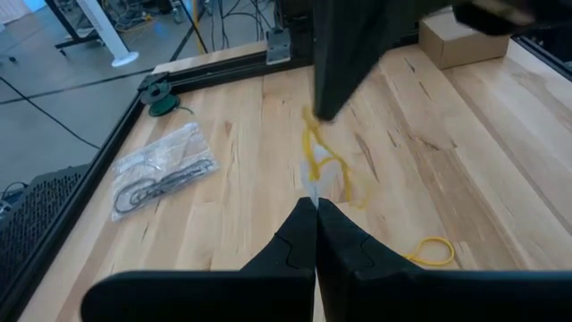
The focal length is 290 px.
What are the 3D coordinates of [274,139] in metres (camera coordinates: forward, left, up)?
(0.453, 0.021, 0.038)

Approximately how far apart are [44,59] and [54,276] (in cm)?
485.3

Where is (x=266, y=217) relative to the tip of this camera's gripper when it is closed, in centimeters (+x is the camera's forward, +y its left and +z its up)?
(24.2, 3.6, -4.6)

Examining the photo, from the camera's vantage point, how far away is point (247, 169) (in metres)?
0.418

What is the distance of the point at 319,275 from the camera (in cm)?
8.6

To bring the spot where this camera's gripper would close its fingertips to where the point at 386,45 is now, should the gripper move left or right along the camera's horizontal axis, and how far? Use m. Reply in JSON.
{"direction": "right", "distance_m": 0.034}

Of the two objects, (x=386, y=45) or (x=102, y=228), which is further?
(x=102, y=228)

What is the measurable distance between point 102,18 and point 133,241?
135.51 inches

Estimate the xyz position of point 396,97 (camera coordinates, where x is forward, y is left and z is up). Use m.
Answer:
(0.462, -0.173, 0.107)

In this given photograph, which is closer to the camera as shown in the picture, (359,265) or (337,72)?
(359,265)

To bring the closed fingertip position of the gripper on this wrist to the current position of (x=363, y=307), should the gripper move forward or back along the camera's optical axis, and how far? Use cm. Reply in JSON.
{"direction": "back", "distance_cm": 5.5}

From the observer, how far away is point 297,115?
482 millimetres

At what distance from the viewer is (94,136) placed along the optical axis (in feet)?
7.028

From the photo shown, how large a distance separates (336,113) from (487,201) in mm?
256

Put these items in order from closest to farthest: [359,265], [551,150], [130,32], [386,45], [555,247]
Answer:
[359,265], [386,45], [555,247], [551,150], [130,32]

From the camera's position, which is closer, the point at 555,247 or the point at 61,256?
the point at 555,247

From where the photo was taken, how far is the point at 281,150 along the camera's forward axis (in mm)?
431

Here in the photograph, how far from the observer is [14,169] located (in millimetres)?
2069

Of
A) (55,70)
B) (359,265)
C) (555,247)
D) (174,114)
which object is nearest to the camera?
(359,265)

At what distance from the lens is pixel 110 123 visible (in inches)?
87.53

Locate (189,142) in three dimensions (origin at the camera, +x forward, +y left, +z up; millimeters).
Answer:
(492, 167, 36)

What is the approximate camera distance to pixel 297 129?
1.505 feet

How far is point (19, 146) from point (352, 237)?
10.254ft

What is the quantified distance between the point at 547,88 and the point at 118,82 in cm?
317.9

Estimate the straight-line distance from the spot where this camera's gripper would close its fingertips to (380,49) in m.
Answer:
0.080

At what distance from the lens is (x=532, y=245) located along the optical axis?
0.264m

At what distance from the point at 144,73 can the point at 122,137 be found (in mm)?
2631
